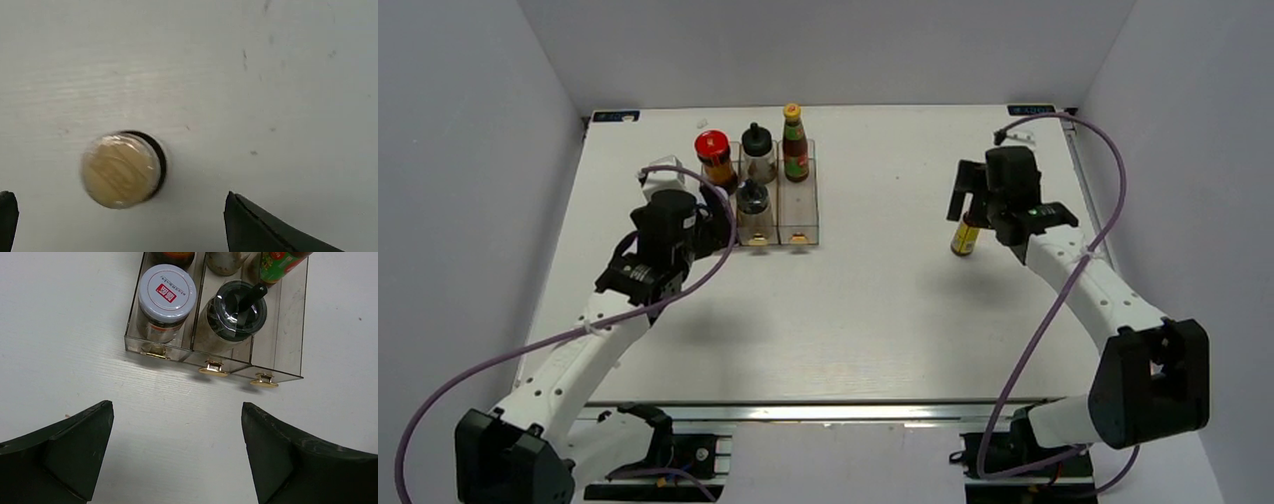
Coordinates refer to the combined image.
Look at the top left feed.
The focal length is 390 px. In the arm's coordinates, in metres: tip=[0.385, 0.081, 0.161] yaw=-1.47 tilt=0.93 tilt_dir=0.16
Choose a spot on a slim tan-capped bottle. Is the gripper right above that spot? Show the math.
Slim tan-capped bottle: pixel (121, 169)
Going straight down, the gripper lands at: (120, 202)
Error right in the picture: about 0.001 m
Error up in the picture: about 0.013 m
Picture right, in the arm's axes = (cos(yaw), sin(yaw)) = (cos(-1.47), sin(-1.47)) = (0.101, -0.995)
Picture up, in the arm's axes = (-sin(yaw), cos(yaw)) = (0.995, 0.101)
Move = error right * picture right + error up * picture up = 0.001 * (0.101, -0.995) + 0.013 * (0.995, 0.101) = (0.013, 0.000) m
New position = tip + move = (0.385, 0.081) + (0.013, 0.000) = (0.398, 0.081) m
Distance to move = sqrt(0.013^2 + 0.000^2) = 0.013 m
Lined up (within 0.02 m)? 0.013 < 0.02, so yes
